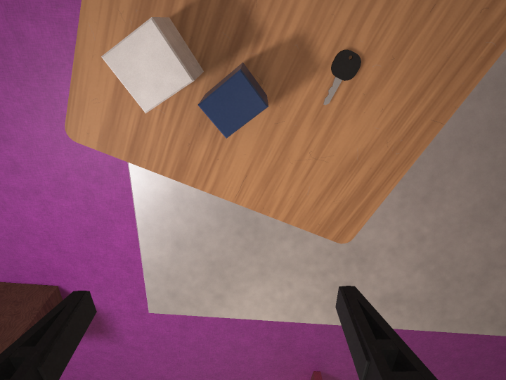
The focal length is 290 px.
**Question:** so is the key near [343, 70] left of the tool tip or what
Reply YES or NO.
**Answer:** NO

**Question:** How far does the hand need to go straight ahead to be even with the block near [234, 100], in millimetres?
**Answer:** about 219 millimetres

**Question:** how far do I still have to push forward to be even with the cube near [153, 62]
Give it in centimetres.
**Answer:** about 21.3 centimetres

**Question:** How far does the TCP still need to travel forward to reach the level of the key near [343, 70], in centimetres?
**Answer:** about 26.2 centimetres

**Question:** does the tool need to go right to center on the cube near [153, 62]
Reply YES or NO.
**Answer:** NO

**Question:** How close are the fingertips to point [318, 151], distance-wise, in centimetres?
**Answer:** about 29.1 centimetres

